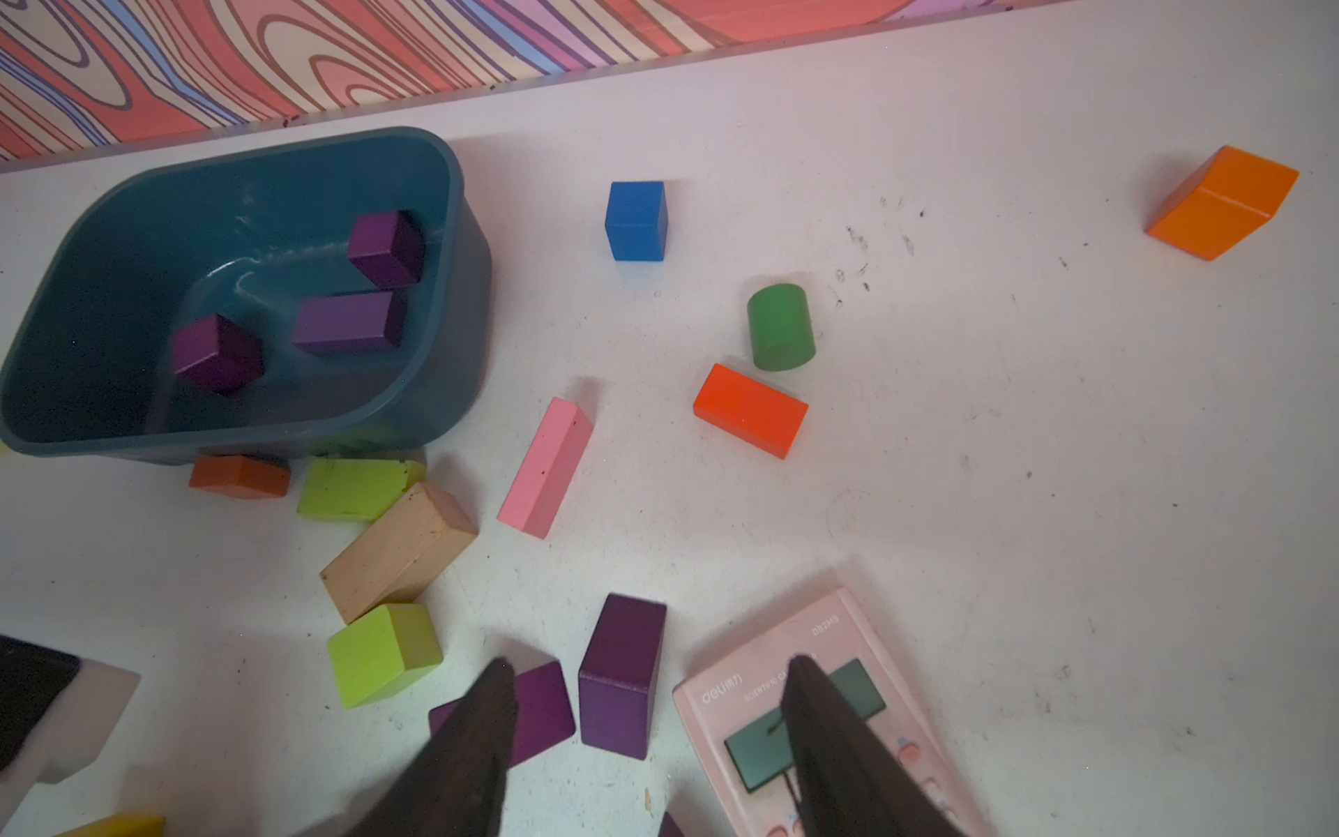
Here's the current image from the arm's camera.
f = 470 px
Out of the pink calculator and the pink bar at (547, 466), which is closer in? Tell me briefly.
I'd say the pink calculator.

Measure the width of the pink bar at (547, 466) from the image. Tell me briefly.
About 1.0 inches.

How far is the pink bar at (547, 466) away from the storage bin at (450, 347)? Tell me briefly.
2.9 inches or so.

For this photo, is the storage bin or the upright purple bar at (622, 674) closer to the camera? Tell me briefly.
The upright purple bar, I think.

